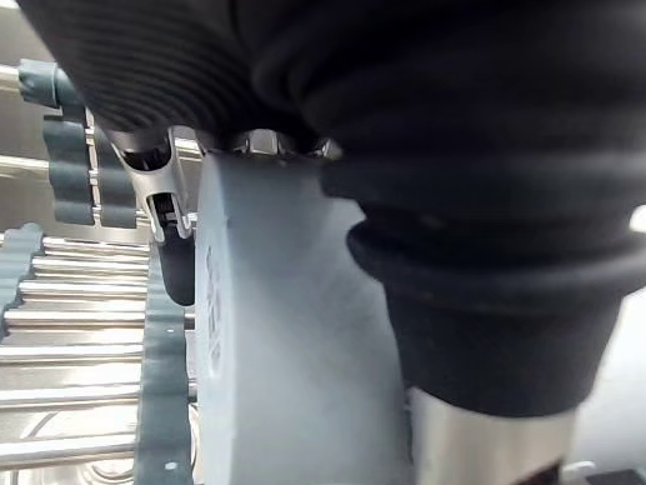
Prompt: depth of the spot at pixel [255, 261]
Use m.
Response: 0.073 meters

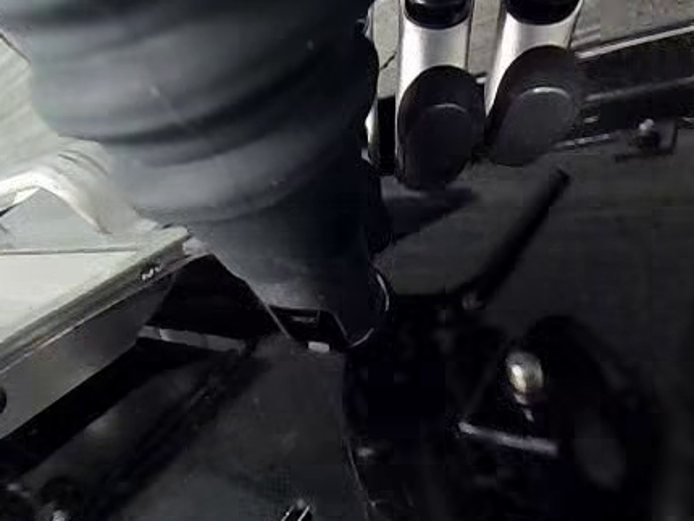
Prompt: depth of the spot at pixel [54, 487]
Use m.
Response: 0.093 meters

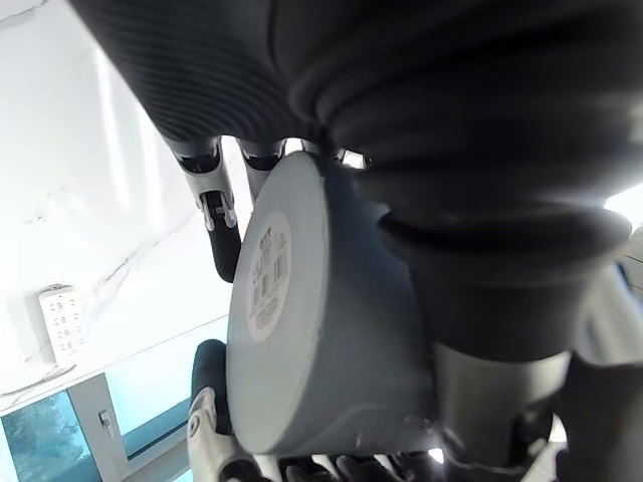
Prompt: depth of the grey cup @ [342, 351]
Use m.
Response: 0.070 meters

